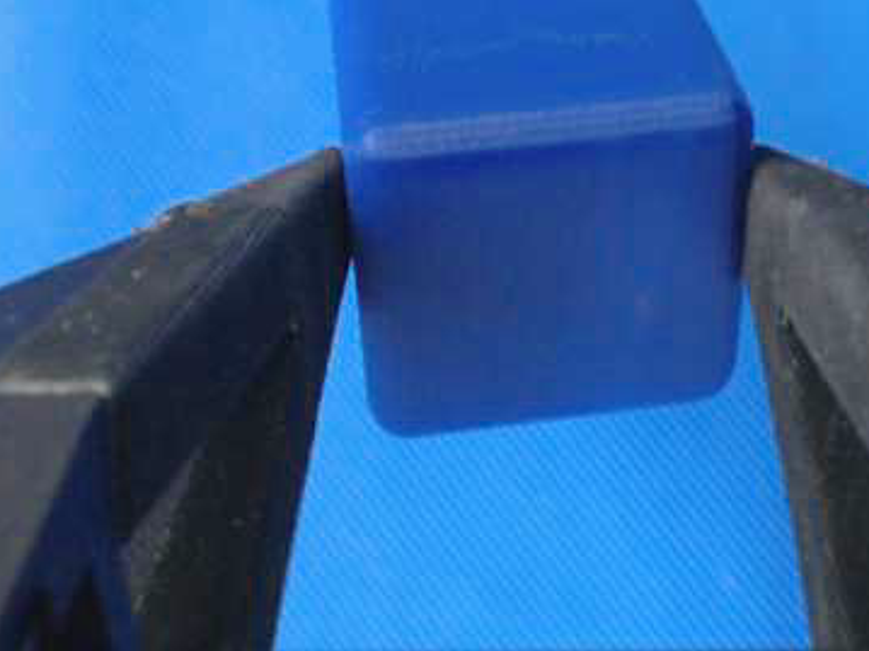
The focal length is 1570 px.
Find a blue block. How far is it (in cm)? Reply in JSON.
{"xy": [536, 187], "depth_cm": 12.7}
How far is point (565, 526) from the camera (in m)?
0.230
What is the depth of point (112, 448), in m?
0.092
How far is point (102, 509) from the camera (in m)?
0.092
